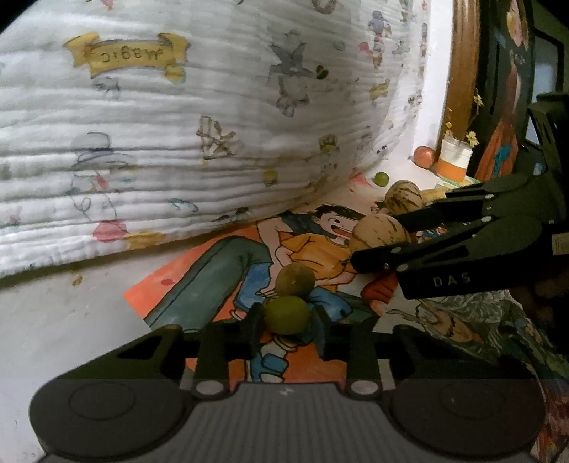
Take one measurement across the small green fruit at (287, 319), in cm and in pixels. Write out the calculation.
Real size ≈ 2.4 cm
Edges: (287, 296), (287, 335)
Size in pixels = 335 − 296 = 39 px
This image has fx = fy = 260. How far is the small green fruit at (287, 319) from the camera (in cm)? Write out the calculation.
Distance = focal length × real size / size in pixels = 260 × 2.4 / 39 = 16.0 cm
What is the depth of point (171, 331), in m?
0.090
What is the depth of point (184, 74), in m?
0.122
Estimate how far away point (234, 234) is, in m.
0.238
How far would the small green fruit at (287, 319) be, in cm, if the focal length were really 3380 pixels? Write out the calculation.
Distance = focal length × real size / size in pixels = 3380 × 2.4 / 39 = 208.0 cm
